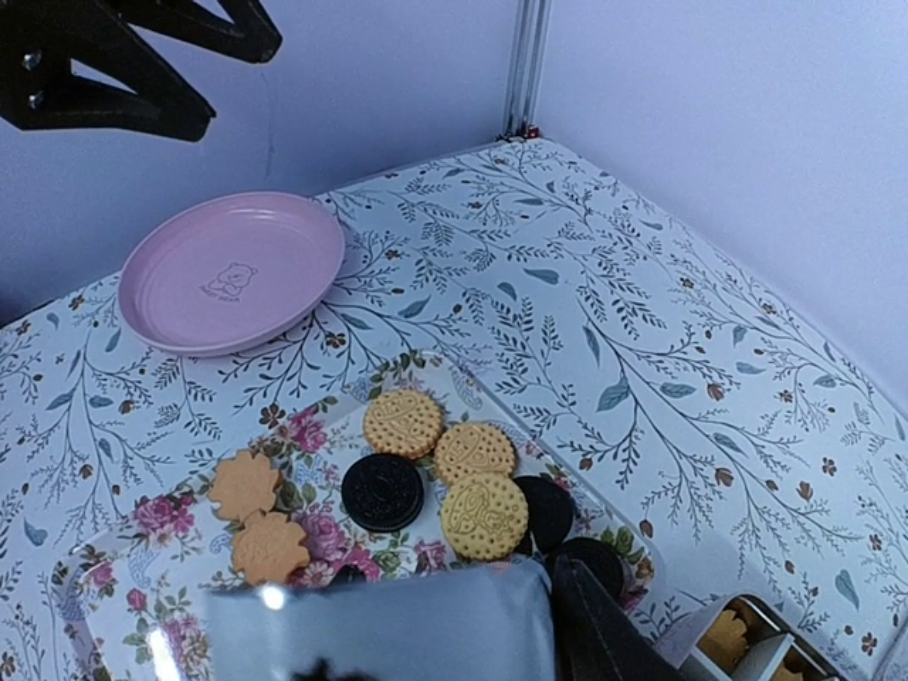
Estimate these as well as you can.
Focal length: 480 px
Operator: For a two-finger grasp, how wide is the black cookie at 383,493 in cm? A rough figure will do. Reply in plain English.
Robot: The black cookie at 383,493: about 4 cm.
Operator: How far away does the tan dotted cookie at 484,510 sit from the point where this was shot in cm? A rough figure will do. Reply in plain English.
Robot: Its depth is about 24 cm.
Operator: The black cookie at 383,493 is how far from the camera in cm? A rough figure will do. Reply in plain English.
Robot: Around 25 cm.
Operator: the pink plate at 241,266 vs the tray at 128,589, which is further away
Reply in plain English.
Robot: Probably the pink plate.
